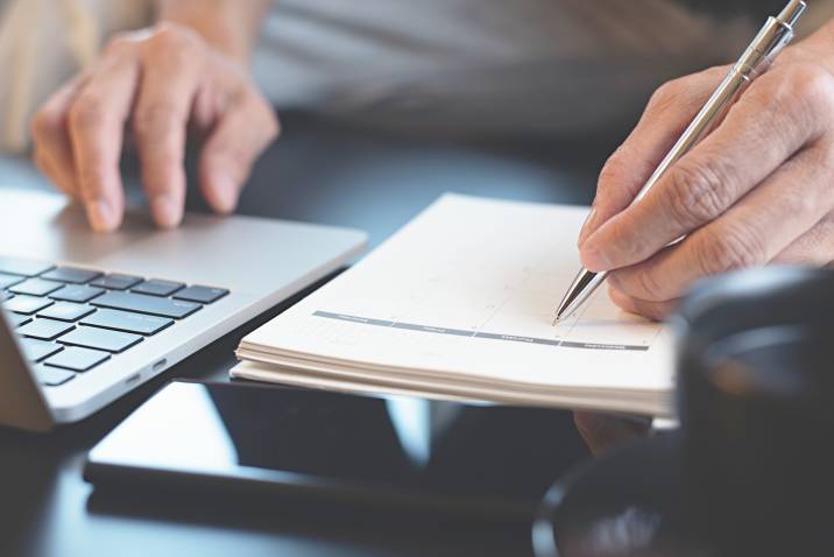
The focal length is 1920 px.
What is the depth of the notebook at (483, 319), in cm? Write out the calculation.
Edge pixels: (239, 341), (671, 385)
Real size ≈ 14.3 cm
Apparent size = √((671 - 239)² + (385 - 341)²) = 434 px
Distance = focal length × real size / apparent size = 1920 × 14.3 / 434 = 63.3 cm
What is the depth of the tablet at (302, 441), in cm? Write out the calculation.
Edge pixels: (109, 432), (567, 469)
Real size ≈ 13.6 cm
Apparent size = √((567 - 109)² + (469 - 432)²) = 459 px
Distance = focal length × real size / apparent size = 1920 × 13.6 / 459 = 56.9 cm
